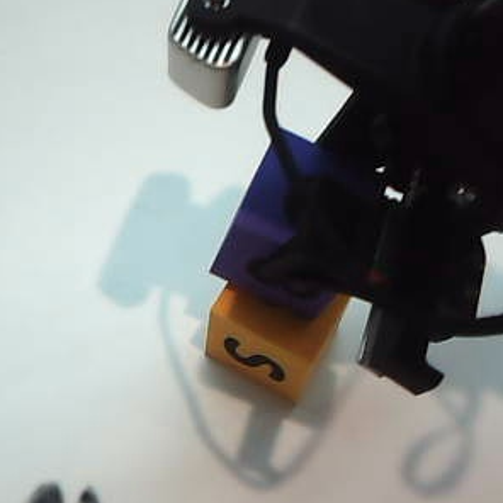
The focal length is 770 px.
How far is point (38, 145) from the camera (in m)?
0.467
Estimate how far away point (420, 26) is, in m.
0.228
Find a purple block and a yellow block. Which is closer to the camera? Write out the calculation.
Purple block: at (259, 230), depth ≈ 30.0 cm
Yellow block: at (274, 345), depth ≈ 33.9 cm
Comparison: 30.0 < 33.9
Answer: purple block
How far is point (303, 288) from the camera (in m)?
0.313
